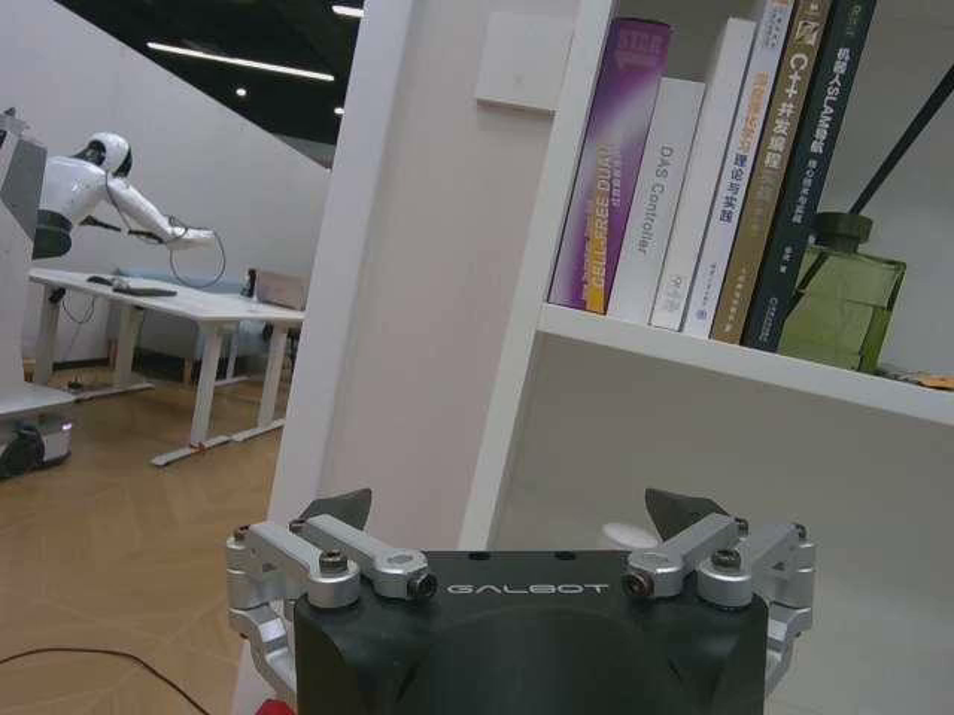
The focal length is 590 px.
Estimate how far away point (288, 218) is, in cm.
569.9
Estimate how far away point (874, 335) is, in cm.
44.1
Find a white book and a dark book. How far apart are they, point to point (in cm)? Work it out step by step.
White book: pixel (680, 96), depth ≈ 39.7 cm
Dark book: pixel (780, 276), depth ≈ 39.3 cm
Difference in the image plane ≈ 14.0 cm
Depth difference = 39.7 − 39.3 = 0.4 cm
Distance = √(difference in the image plane² + depth difference²) = √(14.0² + 0.4²) = 14.0 cm
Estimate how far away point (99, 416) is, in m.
3.095
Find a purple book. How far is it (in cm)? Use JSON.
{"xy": [637, 43], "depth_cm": 39.9}
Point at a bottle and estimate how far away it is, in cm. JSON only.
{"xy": [845, 291], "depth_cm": 44.2}
